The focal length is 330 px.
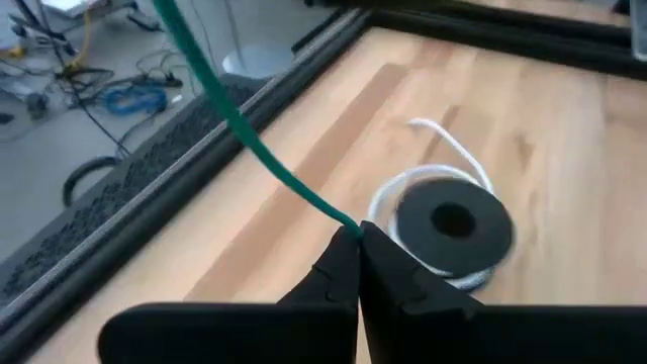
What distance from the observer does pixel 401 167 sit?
0.877ft

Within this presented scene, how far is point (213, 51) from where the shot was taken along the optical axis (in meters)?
1.93

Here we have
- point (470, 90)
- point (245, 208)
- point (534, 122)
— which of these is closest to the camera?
point (245, 208)

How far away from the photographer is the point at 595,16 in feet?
1.36

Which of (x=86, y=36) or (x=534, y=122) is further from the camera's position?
(x=86, y=36)

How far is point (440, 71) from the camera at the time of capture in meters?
0.35

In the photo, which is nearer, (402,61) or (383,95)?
(383,95)

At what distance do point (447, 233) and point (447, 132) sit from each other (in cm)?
11.1

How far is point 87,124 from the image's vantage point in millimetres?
1529

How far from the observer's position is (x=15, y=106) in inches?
65.02

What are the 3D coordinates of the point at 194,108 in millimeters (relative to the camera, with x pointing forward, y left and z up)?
(634, 255, 148)

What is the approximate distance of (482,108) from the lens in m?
0.31

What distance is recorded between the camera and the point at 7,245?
112.5 centimetres

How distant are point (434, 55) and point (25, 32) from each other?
9.400 feet

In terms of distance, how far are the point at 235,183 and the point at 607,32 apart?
0.42 m

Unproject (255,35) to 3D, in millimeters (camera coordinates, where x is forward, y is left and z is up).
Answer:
(2024, 439, 926)

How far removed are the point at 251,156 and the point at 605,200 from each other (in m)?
0.27

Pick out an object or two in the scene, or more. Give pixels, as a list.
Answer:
- strand (253, 142)
- black cord (451, 219)
- teal cord (348, 224)
